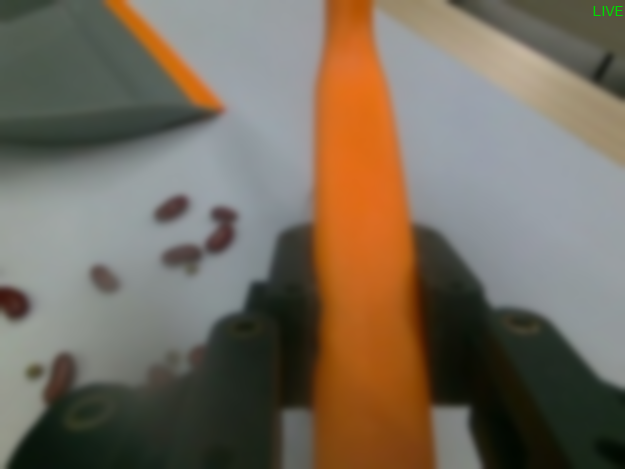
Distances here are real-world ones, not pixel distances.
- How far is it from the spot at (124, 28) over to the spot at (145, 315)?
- 215 mm
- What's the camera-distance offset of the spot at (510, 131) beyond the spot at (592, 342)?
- 78 mm
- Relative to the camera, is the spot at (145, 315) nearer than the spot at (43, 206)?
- yes
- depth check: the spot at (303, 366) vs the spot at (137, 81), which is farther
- the spot at (137, 81)
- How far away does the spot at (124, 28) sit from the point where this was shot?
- 283 mm
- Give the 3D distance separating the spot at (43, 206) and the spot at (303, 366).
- 176 mm
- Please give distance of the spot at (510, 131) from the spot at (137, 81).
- 221 mm
